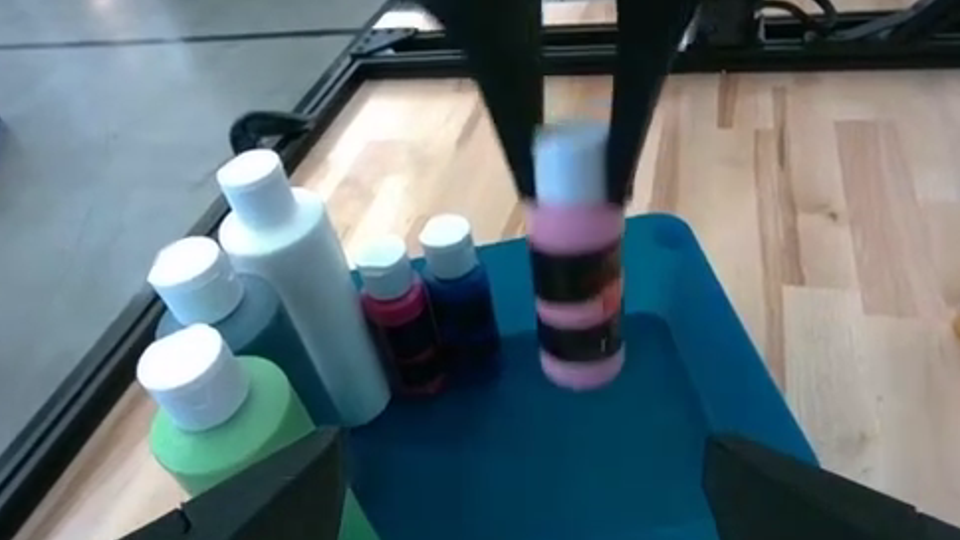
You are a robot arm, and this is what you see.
> With respect to the gripper, is the small red bottle at 399,322 located on the left or on the right?
left
> How far in front of the tool tip does the small red bottle at 399,322 sit along the tool axis, ignoring sideways offset? I need it in cm. Just the number.
22.3
> Is my end effector aligned on the pink paint bottle at 576,278 inside 1.3 cm? (Y/N)
N
> Forward gap along the approach axis between gripper tips and the pink paint bottle at 576,278? I need it in cm. Just the number.
12.1
